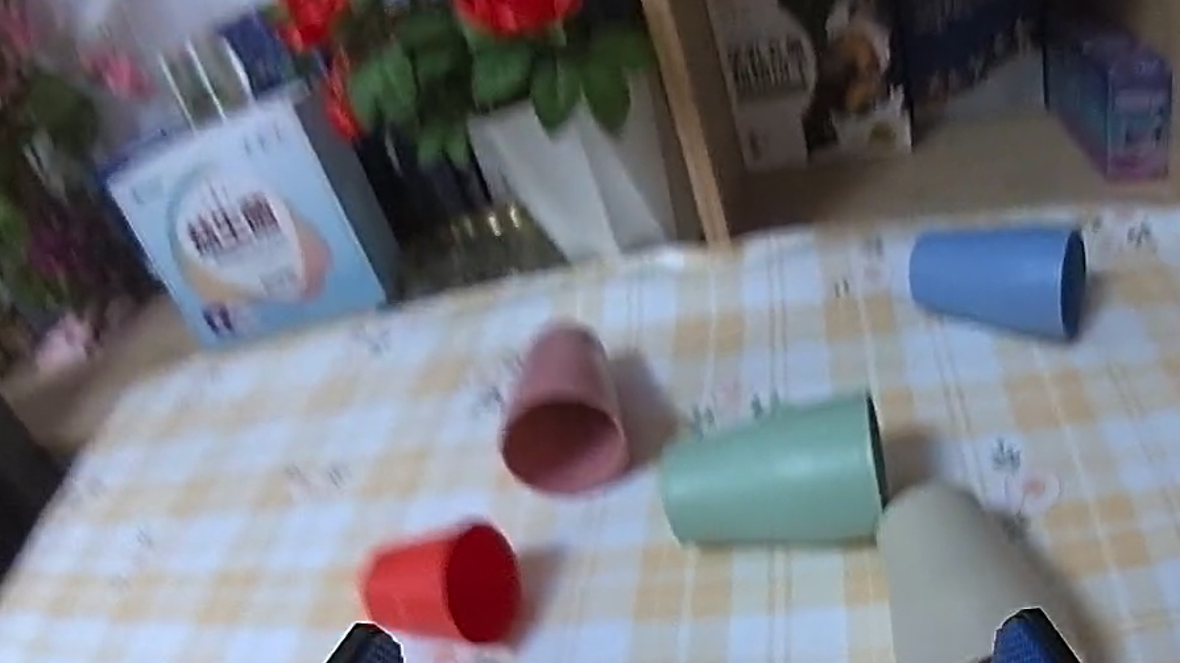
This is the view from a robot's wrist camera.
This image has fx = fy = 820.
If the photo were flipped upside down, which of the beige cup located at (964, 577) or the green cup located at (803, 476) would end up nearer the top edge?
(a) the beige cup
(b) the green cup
(a) the beige cup
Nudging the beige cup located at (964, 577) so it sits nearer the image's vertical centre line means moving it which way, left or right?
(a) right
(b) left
(b) left
